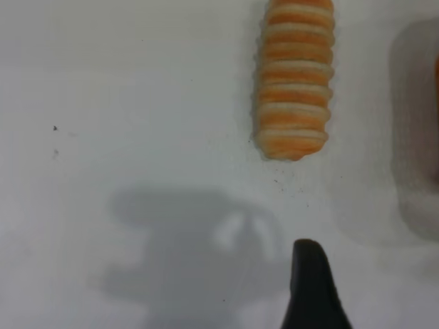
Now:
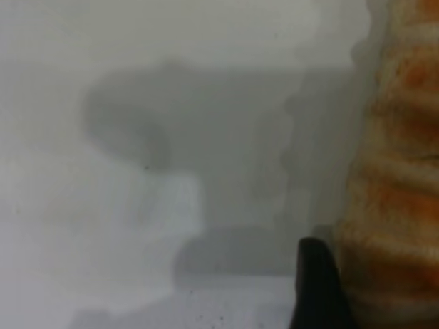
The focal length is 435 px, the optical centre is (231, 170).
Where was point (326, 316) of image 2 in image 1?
on the gripper
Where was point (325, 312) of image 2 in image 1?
on the gripper
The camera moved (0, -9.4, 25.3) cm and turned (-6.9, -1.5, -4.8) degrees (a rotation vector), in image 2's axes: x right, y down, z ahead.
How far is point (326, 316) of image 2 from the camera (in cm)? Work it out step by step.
Match in image 1: it moves with the camera, so can't triangulate
Estimated depth ≈ 8.8 cm
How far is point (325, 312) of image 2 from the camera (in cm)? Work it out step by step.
Match in image 1: it moves with the camera, so can't triangulate
Estimated depth ≈ 8.9 cm
